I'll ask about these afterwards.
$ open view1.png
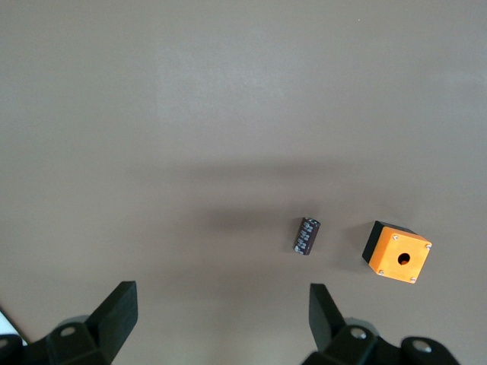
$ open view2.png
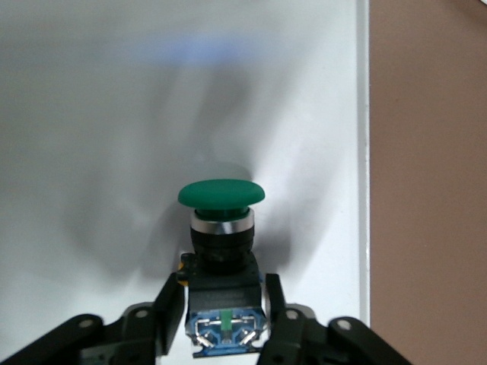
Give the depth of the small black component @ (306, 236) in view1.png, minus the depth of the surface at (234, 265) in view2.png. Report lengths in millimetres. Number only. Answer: 392
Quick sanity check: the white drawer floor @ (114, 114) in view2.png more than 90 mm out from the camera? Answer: Yes
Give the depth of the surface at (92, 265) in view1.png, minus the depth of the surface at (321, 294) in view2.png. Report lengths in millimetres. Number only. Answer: 378
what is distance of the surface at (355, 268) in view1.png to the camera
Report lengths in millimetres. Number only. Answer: 562
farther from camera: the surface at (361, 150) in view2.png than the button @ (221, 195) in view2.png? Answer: Yes
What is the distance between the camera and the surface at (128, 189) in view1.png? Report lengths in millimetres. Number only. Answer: 518
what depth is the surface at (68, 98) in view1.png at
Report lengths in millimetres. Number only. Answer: 482
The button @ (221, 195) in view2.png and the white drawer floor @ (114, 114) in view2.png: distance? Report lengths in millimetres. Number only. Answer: 68
